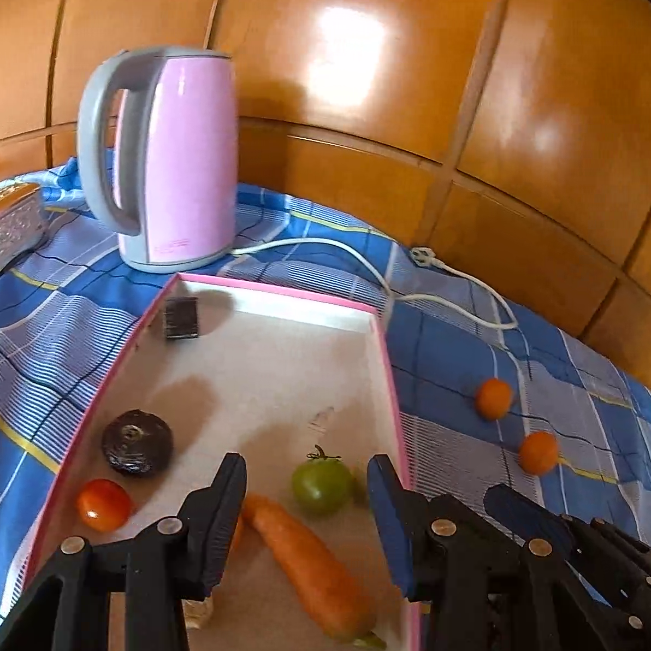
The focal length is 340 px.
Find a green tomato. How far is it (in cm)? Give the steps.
Position in the image: (321, 485)
Edges: (299, 465), (347, 505)
Apparent size = sqrt((347 - 299)^2 + (505 - 465)^2) = 62 px
True size: about 3.4 cm
Distance = focal length * true size / apparent size = 340 * 3.4 / 62 = 18.6 cm
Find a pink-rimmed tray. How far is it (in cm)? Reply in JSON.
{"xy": [383, 371], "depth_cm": 24.6}
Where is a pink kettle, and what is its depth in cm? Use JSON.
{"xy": [165, 158], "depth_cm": 24.2}
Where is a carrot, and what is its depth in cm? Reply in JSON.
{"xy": [309, 567], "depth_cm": 14.0}
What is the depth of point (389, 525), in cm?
8.6
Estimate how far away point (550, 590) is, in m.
0.047
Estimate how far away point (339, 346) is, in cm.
29.3
